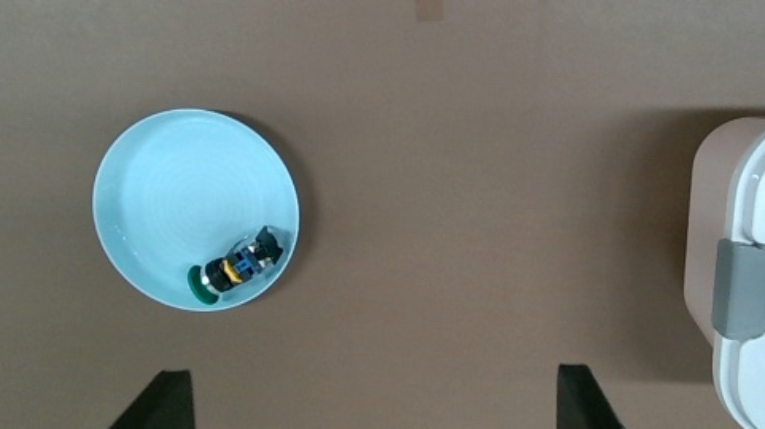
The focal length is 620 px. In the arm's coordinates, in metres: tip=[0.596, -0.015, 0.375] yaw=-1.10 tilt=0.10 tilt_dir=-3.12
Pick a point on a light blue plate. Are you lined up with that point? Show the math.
Light blue plate: at (188, 183)
Where the gripper would land: (426, 138)
Gap right in the image ≈ -0.216 m
Gap up in the image ≈ -0.038 m
Image right, in the arm's axes = (cos(yaw), sin(yaw)) = (cos(-1.10), sin(-1.10)) = (0.454, -0.891)
Image up, in the arm's axes = (-sin(yaw), cos(yaw)) = (0.891, 0.454)
Move = gap right · image right + gap up · image up = -0.216 · (0.454, -0.891) + (-0.038) · (0.891, 0.454) = (-0.132, 0.175) m
New position = tip + move = (0.596, -0.015) + (-0.132, 0.175) = (0.464, 0.160) m
Length of the move = √((-0.132)² + 0.175²) = 0.219 m
Lined up (within 0.02 m)? 0.219 ≥ 0.02, so no
